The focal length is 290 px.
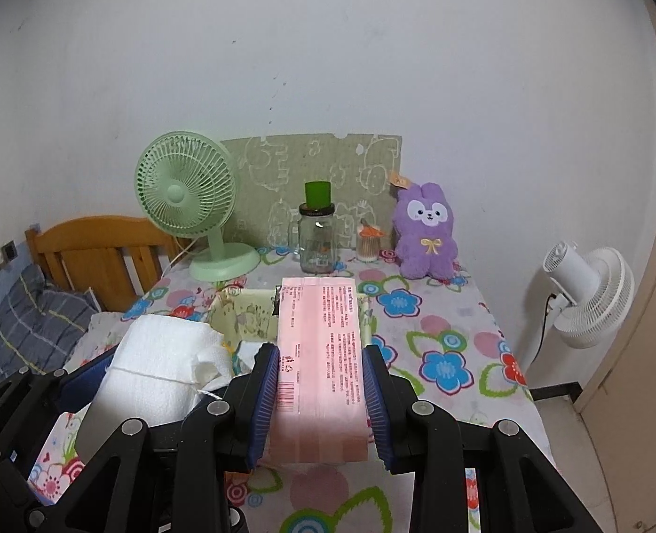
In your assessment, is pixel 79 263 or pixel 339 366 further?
pixel 79 263

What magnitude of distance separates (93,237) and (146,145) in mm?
396

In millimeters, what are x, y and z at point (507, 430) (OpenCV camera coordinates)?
(52, 46, 61)

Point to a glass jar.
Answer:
(318, 240)

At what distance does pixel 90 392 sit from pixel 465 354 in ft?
1.442

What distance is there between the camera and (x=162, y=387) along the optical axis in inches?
3.83

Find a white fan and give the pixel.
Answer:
[590,297]

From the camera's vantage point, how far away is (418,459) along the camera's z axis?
6.2 centimetres

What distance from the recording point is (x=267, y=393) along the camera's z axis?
0.307 ft

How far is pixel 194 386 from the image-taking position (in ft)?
0.334

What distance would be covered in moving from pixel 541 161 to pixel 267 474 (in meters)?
0.863

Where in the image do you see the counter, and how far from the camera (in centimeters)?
[440, 334], 43.0 centimeters

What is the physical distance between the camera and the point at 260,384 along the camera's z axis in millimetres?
89

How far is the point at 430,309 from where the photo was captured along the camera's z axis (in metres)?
0.489

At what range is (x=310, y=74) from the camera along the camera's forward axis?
55.0cm

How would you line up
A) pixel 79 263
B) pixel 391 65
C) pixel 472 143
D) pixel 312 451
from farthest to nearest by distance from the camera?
pixel 79 263 > pixel 472 143 > pixel 391 65 > pixel 312 451

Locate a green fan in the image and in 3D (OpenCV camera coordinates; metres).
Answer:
(188,202), at (-0.249, -0.117, 0.471)

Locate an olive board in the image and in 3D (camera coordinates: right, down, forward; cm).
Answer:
[313,165], at (-3.3, -23.7, 65.1)

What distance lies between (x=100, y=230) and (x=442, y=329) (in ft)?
3.300

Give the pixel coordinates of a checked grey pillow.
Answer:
(40, 315)

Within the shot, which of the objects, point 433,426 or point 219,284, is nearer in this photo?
point 433,426

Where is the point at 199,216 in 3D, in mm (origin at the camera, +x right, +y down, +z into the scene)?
(-236, -95, 493)

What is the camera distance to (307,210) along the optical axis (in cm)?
55.7
